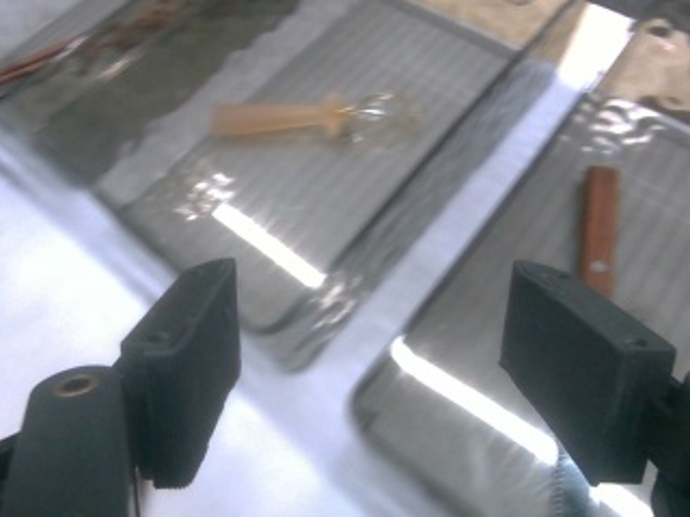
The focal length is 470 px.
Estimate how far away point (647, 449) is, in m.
0.069
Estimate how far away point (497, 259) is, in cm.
25.0
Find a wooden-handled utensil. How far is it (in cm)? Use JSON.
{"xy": [598, 227], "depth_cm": 24.1}
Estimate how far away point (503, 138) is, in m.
0.280
